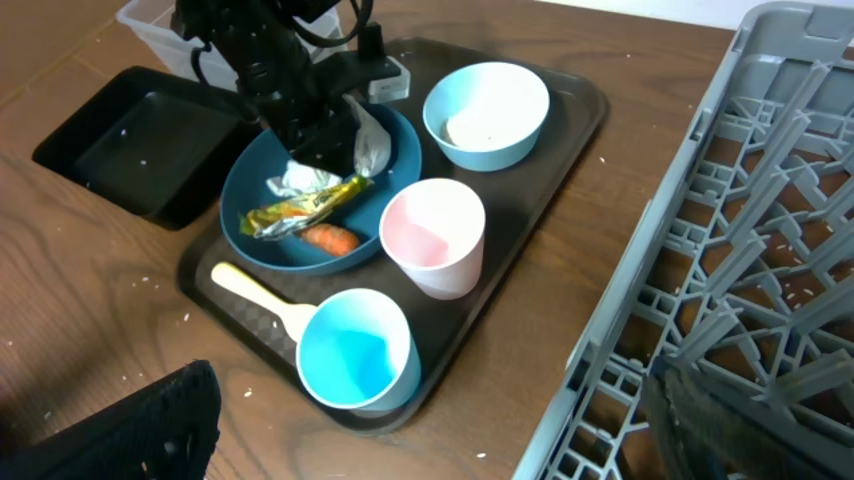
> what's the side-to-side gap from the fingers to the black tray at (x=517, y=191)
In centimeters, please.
Around 8.7 cm right.
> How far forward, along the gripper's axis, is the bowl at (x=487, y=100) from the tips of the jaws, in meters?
Looks like 0.403 m.
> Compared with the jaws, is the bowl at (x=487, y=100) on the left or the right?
The answer is right.
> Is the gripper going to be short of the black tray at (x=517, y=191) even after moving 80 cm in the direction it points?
No
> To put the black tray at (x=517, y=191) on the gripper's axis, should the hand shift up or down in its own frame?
The gripper should go down.
